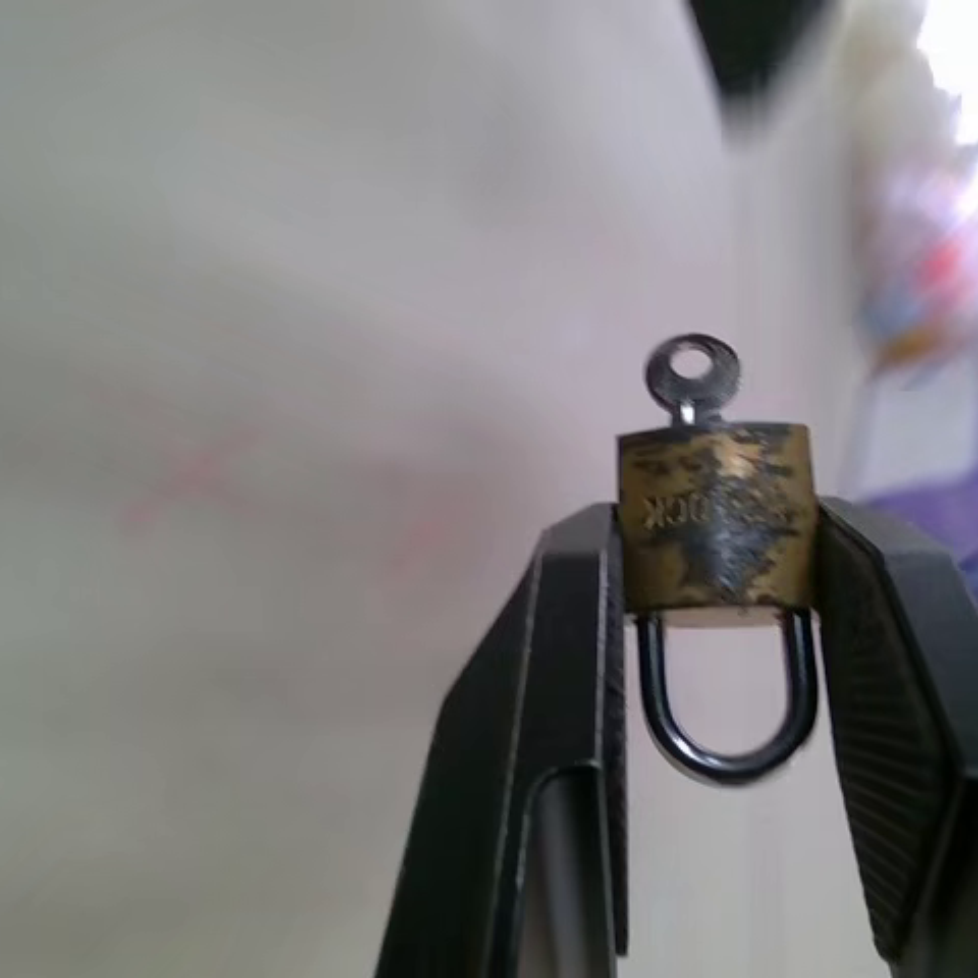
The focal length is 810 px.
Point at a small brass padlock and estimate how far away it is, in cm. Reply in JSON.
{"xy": [716, 494], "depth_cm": 8.9}
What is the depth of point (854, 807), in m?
0.075
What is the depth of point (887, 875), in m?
0.068
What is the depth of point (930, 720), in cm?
6.1
